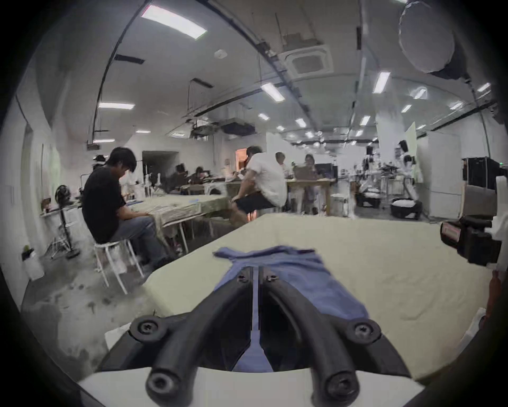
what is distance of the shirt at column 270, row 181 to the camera 1.70 metres
